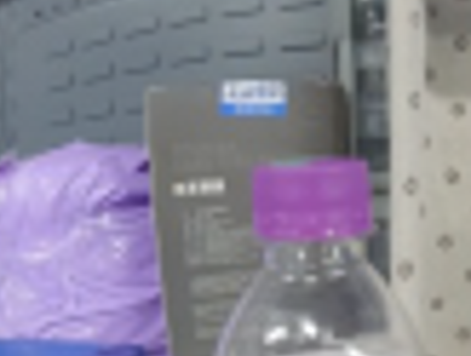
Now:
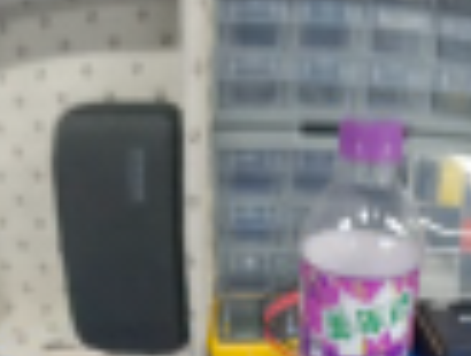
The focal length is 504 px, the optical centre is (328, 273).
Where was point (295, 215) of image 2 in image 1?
out of view
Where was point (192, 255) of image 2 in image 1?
out of view
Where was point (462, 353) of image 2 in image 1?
out of view
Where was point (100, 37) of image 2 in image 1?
out of view
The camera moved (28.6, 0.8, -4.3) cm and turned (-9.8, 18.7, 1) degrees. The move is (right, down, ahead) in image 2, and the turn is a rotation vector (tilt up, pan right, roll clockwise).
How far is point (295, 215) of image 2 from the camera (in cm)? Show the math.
In image 1: out of view, so can't triangulate
Estimated depth ≈ 47.9 cm
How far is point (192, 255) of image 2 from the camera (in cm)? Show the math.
In image 1: out of view, so can't triangulate
Estimated depth ≈ 38.1 cm
